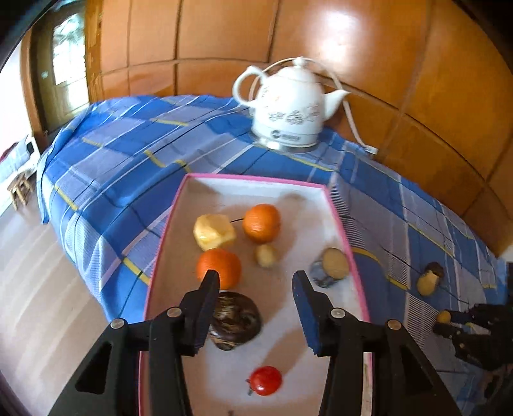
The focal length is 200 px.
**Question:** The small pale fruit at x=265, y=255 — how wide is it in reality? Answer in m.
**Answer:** 0.02 meters

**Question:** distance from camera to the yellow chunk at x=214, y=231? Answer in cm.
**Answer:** 18 centimeters

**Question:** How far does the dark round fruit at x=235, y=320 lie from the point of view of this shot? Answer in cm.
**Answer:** 14 centimeters

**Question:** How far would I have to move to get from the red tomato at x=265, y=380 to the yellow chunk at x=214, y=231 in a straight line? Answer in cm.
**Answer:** 14 centimeters

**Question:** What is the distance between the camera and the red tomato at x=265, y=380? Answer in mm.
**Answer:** 110 millimeters

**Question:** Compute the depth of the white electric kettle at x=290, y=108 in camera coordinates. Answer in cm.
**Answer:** 31 centimeters

